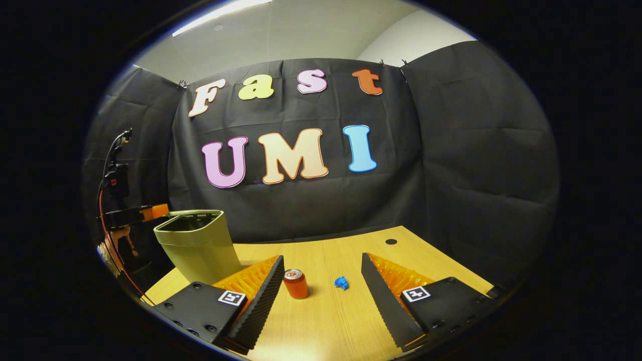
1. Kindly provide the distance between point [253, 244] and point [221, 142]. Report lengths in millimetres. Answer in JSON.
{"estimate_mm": 670}
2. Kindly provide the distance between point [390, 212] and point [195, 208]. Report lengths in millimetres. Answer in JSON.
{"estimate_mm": 1201}
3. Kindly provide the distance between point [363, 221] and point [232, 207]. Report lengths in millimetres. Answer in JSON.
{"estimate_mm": 741}
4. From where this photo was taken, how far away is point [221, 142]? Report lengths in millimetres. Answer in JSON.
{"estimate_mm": 795}
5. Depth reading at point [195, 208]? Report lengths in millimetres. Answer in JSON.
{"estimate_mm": 843}
